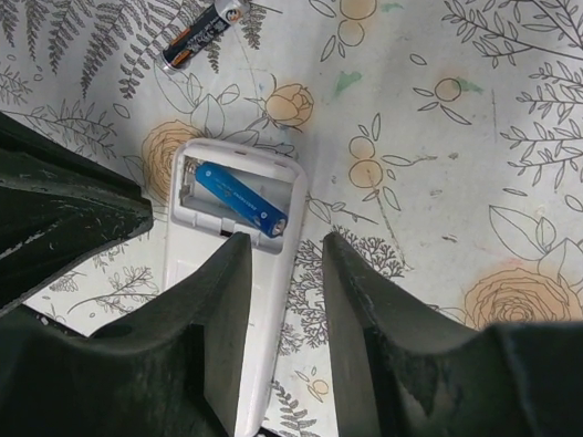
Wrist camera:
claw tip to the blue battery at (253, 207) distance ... 0.030 m
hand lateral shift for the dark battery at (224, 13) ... left 0.023 m
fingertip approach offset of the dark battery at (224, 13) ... 0.076 m
